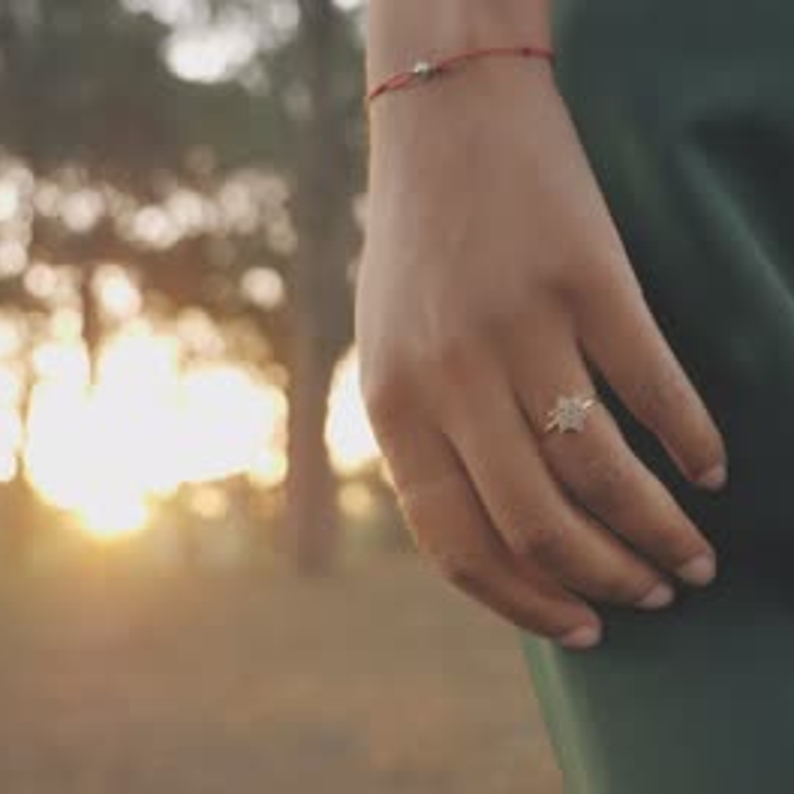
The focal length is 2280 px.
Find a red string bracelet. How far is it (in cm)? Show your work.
Position in the image: (446, 67)
Opposite edges: (368, 91), (548, 49)
Apparent size = √((548 - 368)² + (91 - 49)²) = 185 px
Actual size ≈ 5.4 cm
Distance = focal length · actual size / apparent size = 2280 · 5.4 / 185 = 66.6 cm
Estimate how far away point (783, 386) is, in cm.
62.2
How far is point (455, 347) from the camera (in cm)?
63.0
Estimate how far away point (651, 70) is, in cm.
63.0
